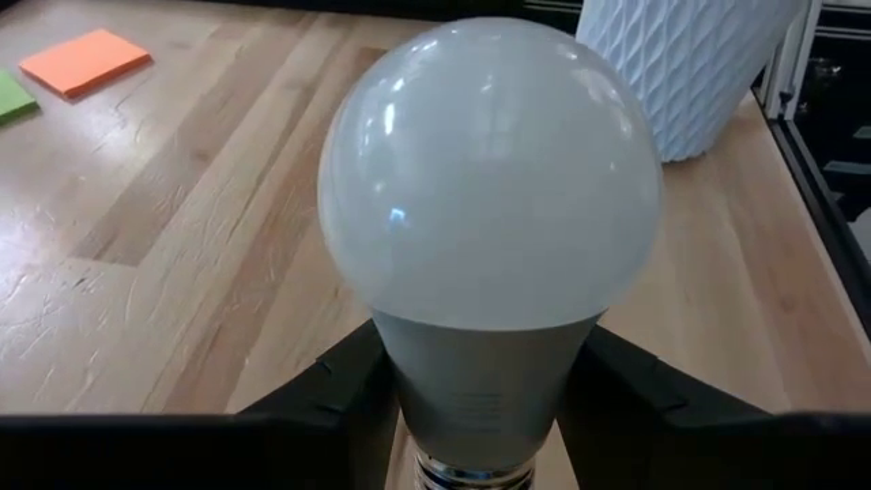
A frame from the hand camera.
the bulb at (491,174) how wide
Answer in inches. 1.8 inches
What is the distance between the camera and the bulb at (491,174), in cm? 5.4 centimetres
